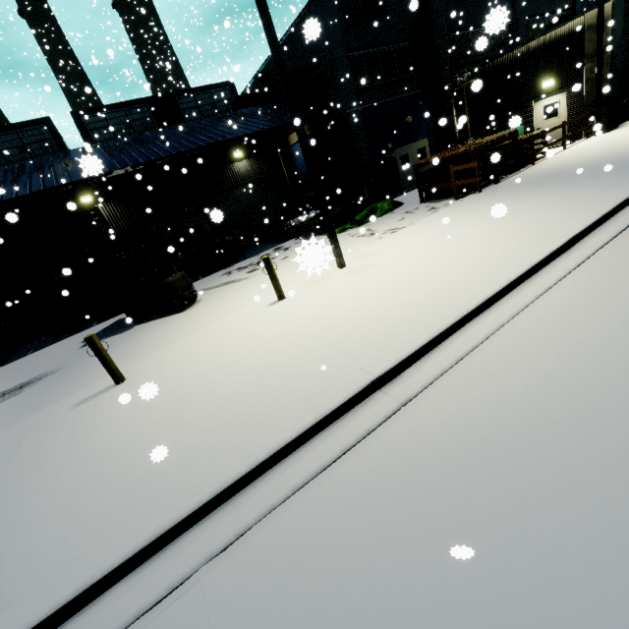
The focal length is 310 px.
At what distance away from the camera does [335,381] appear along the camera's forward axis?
423 centimetres

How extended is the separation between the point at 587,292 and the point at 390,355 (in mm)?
3123

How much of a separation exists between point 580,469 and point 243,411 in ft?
11.8

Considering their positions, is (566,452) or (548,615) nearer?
(548,615)

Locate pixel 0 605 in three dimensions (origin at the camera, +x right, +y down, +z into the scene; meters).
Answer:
(-2.85, 2.64, 2.85)

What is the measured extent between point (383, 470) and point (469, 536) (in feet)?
2.94

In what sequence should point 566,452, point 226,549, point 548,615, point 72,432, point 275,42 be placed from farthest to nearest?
point 275,42 > point 72,432 > point 226,549 > point 566,452 > point 548,615

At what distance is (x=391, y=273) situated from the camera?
7.24 meters

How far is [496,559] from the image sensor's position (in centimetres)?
221

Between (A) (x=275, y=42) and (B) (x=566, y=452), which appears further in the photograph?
(A) (x=275, y=42)

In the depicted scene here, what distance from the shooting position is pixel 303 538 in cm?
278

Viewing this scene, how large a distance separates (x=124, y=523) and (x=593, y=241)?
8.39 m

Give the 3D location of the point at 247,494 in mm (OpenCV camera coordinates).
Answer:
(-702, 1882, 3281)

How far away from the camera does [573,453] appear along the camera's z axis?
2678mm

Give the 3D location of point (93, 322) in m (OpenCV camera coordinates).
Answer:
(-10.33, 0.39, 14.72)

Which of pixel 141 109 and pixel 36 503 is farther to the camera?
pixel 141 109

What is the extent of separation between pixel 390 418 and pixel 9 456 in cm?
642

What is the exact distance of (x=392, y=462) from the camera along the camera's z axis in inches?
125

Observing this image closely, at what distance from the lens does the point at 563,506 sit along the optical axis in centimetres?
236

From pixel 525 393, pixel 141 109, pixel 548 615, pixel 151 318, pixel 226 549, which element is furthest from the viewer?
pixel 141 109

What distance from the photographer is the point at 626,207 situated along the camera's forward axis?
265 inches

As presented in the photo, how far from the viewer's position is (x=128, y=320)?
9547 mm

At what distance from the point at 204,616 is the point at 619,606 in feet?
9.18
